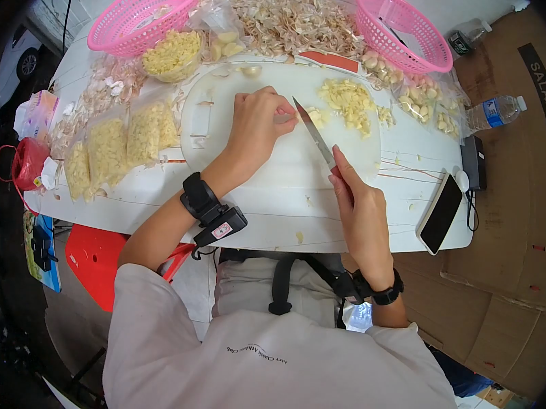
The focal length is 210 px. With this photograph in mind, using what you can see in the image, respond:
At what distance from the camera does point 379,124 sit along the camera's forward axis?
1.034 ft

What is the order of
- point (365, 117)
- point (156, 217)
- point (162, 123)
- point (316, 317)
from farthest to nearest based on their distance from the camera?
1. point (316, 317)
2. point (365, 117)
3. point (162, 123)
4. point (156, 217)

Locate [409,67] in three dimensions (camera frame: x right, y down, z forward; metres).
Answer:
(0.266, -0.274, 0.279)

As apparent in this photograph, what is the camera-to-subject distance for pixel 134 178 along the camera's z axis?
277mm

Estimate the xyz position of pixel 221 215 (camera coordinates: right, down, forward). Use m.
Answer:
(-0.064, 0.014, 0.255)

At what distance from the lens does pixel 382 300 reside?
238mm

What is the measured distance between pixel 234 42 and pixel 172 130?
178mm

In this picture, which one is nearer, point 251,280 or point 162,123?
point 162,123

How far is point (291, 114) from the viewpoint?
0.949 feet

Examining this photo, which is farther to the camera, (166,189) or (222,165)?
(166,189)

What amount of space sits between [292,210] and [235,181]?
0.325 feet

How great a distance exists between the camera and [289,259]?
1.327 feet

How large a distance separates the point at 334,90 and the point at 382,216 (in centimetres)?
21.8

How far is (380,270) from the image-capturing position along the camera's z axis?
0.726ft

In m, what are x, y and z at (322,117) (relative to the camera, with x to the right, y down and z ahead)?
(0.076, -0.136, 0.300)

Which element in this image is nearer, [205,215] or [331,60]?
[205,215]

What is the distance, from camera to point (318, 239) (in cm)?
30.0

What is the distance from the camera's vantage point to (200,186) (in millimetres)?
223

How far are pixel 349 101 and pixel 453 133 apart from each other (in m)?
0.29

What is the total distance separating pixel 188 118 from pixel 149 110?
65mm

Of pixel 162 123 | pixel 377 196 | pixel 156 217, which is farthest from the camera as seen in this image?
pixel 162 123

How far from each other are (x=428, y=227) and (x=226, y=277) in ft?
1.38

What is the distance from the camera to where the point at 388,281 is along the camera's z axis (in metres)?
0.23
